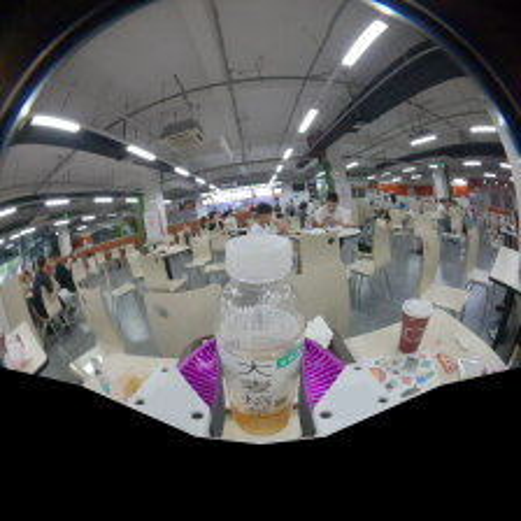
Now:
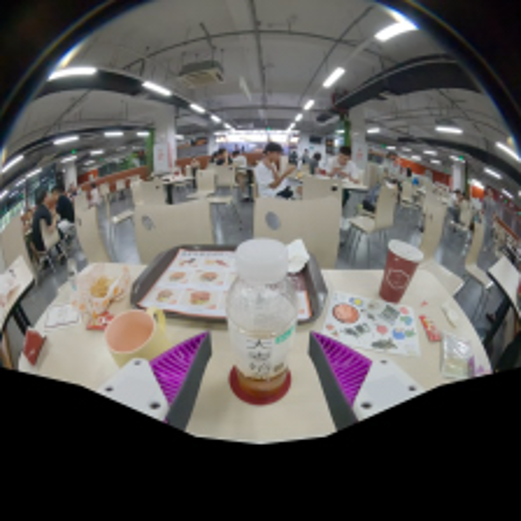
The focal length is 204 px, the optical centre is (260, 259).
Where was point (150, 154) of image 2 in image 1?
[141, 221]
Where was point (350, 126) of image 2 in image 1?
[329, 167]
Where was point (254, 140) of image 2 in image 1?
[240, 198]
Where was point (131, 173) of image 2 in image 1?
[125, 241]
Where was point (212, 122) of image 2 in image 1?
[197, 184]
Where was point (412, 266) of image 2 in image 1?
[425, 320]
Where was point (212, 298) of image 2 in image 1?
hidden
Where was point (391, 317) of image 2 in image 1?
[413, 366]
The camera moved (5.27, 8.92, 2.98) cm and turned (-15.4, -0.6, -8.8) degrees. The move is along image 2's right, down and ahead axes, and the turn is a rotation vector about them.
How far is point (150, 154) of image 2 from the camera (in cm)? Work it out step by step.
In image 1: (141, 221)
Lens distortion: too large to triangulate
Depth ≈ 596.1 cm
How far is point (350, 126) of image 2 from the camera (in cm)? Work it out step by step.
In image 1: (329, 167)
Lens distortion: too large to triangulate
Depth ≈ 532.1 cm
